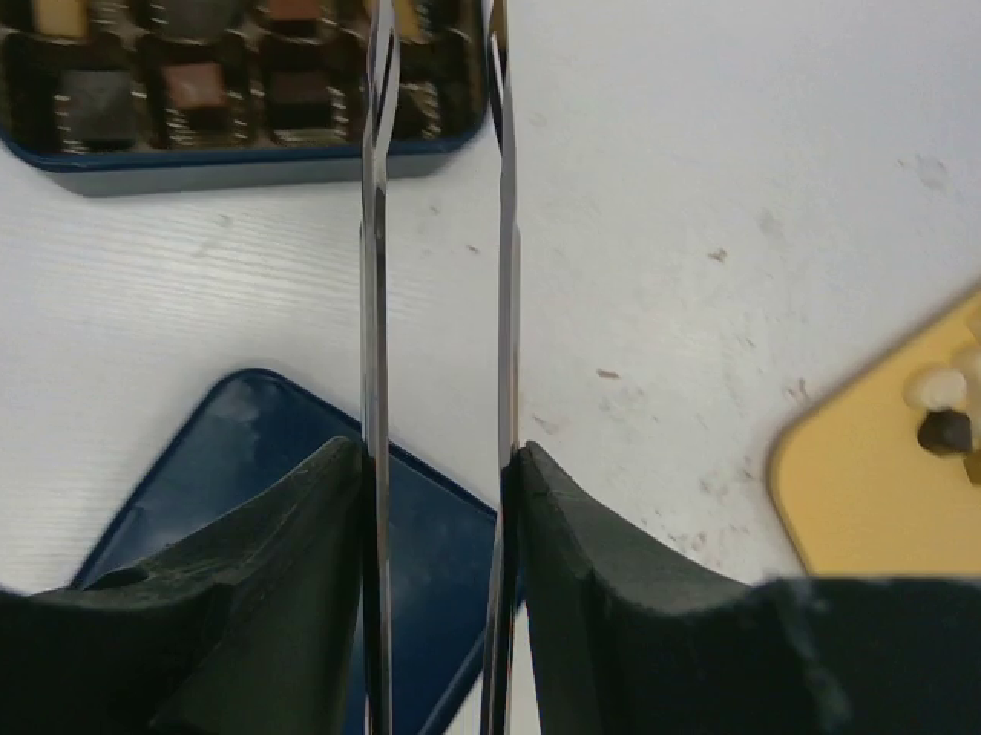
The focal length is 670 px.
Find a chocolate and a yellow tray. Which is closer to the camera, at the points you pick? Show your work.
Chocolate: pixel (95, 91), depth ≈ 25.7 cm
Yellow tray: pixel (885, 512), depth ≈ 40.6 cm
Depths: 25.7 < 40.6
Answer: chocolate
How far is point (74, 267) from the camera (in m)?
0.282
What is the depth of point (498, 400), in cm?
33.2
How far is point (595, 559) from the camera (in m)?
0.080
